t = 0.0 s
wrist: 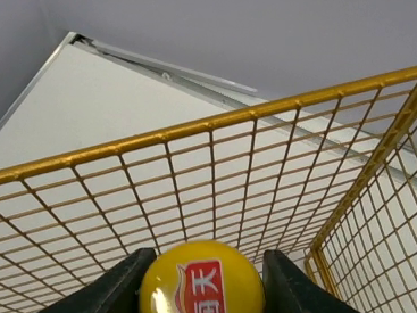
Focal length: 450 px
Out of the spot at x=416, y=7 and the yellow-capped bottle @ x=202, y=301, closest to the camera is the yellow-capped bottle @ x=202, y=301.
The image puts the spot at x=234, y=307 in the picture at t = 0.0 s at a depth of 0.11 m.
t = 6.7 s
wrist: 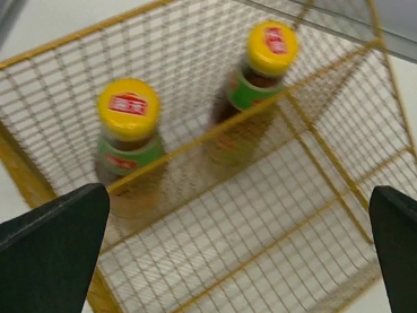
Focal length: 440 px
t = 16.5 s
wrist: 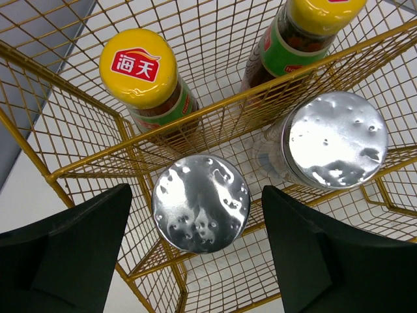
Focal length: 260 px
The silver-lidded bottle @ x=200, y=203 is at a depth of 0.14 m.
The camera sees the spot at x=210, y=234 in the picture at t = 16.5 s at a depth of 0.14 m.
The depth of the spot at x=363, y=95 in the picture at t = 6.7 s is 0.53 m.
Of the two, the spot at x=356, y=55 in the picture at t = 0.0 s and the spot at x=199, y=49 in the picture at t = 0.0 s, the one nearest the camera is the spot at x=356, y=55 in the picture at t = 0.0 s.
